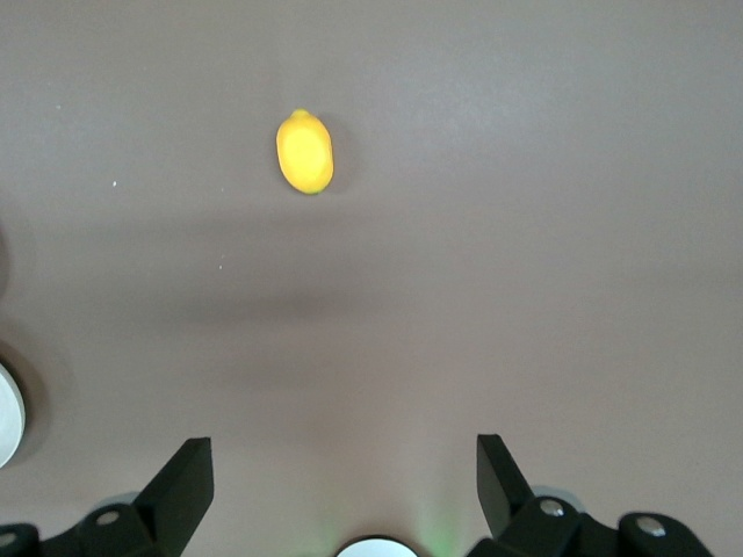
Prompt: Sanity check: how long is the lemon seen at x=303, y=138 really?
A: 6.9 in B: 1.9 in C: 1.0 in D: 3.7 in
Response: D

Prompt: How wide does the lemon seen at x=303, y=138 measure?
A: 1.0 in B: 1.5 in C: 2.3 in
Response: C

